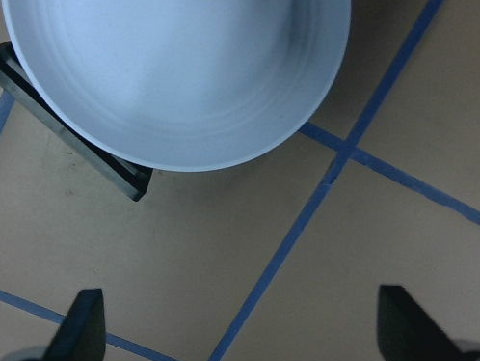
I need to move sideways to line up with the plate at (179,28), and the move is one inch to the left.
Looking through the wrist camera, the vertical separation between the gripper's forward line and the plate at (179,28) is four inches up.
